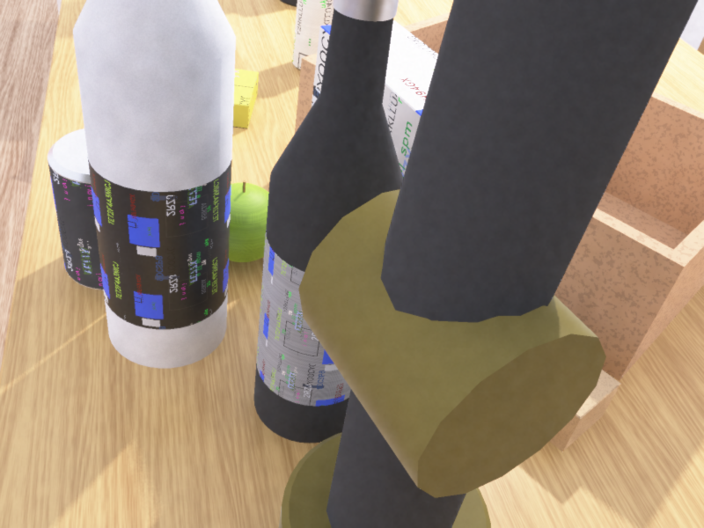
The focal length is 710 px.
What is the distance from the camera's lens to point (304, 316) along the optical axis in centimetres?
34.3

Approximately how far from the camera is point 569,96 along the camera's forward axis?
211 mm

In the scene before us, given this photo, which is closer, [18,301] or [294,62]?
[18,301]

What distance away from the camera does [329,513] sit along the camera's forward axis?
1.317 feet

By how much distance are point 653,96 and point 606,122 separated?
0.551 metres

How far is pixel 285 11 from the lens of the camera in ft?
3.483

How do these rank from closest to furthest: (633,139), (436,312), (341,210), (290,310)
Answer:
(436,312), (341,210), (290,310), (633,139)

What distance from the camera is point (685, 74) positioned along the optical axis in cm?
108.6

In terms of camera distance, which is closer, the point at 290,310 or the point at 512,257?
the point at 512,257

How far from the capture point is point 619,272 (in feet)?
1.734

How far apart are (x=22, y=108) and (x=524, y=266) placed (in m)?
2.381

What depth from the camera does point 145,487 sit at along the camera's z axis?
442 mm

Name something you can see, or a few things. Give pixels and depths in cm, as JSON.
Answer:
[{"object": "bottle", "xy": [310, 205], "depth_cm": 36.4}]

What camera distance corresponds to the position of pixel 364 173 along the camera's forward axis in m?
0.360

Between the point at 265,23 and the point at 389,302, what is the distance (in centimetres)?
82.8

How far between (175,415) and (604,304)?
0.329m

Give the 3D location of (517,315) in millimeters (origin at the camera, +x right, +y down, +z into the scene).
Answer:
(62, 19, 267)

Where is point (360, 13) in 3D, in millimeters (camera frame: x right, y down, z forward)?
(4, -112, 318)
